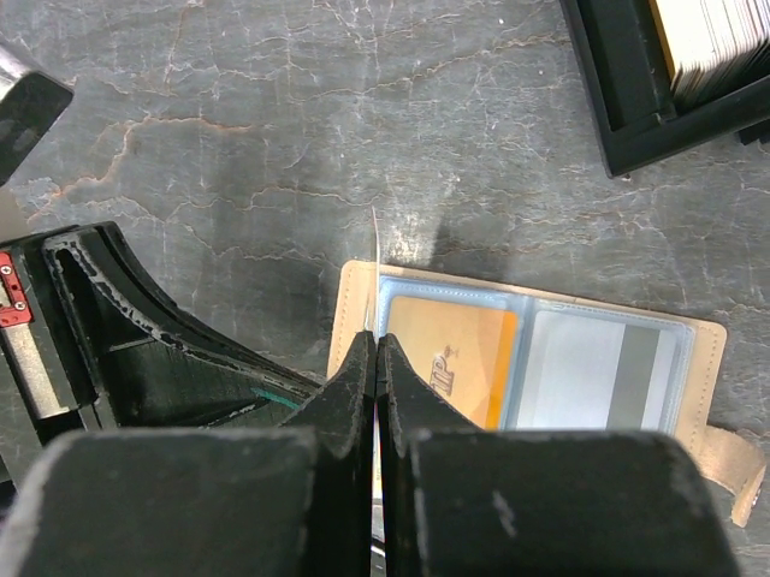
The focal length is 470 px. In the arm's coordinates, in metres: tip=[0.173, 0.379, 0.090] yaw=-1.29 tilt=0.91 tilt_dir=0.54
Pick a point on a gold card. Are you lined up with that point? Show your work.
Gold card: pixel (458, 345)
Spot straight below the gripper: (421, 327)
Offset right in the picture ~ 0.015 m
Offset up in the picture ~ -0.009 m
Picture right, in the arm's axes = (cos(yaw), sin(yaw)) = (cos(-1.29), sin(-1.29)) = (0.277, -0.961)
Picture up, in the arm's axes = (-sin(yaw), cos(yaw)) = (0.961, 0.277)
Move = offset right * picture right + offset up * picture up = 0.015 * (0.277, -0.961) + (-0.009) * (0.961, 0.277) = (-0.004, -0.017) m
Target = tip + move = (0.173, 0.379) + (-0.004, -0.017) = (0.169, 0.362) m
Length of the move = sqrt((-0.004)**2 + (-0.017)**2) = 0.017 m
Lined up (within 0.02 m)? 0.017 < 0.02, so yes
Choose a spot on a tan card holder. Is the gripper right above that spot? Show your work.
Tan card holder: pixel (728, 459)
Spot straight below the gripper: (421, 327)
Offset right in the picture ~ 0.123 m
Offset up in the picture ~ -0.054 m
Picture right, in the arm's axes = (cos(yaw), sin(yaw)) = (cos(-1.29), sin(-1.29)) = (0.277, -0.961)
Picture up, in the arm's axes = (-sin(yaw), cos(yaw)) = (0.961, 0.277)
Move = offset right * picture right + offset up * picture up = 0.123 * (0.277, -0.961) + (-0.054) * (0.961, 0.277) = (-0.018, -0.133) m
Target = tip + move = (0.173, 0.379) + (-0.018, -0.133) = (0.155, 0.246) m
Length of the move = sqrt((-0.018)**2 + (-0.133)**2) = 0.134 m
Lined up (within 0.02 m)? 0.134 >= 0.02, so no
